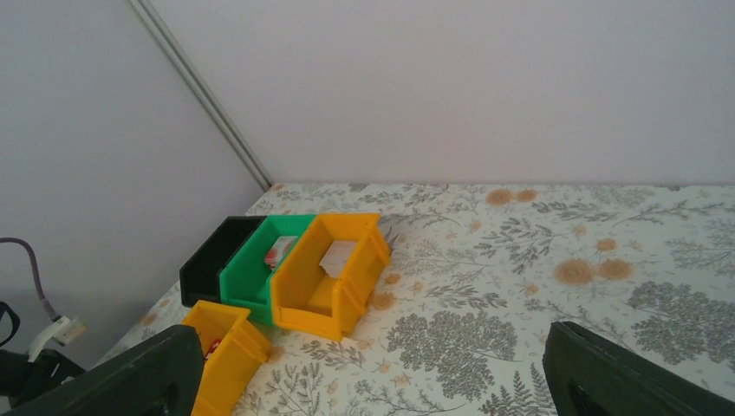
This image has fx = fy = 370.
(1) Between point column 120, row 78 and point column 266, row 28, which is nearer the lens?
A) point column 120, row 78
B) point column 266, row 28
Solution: B
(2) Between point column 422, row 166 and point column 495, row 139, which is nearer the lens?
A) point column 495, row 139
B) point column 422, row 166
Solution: A
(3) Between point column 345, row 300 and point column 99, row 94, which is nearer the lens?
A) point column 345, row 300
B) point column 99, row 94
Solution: A
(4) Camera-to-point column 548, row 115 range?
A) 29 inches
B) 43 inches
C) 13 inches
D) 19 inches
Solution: D
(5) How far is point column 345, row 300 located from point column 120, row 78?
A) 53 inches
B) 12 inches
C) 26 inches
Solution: C
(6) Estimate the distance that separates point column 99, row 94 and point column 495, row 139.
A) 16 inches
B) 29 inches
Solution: B
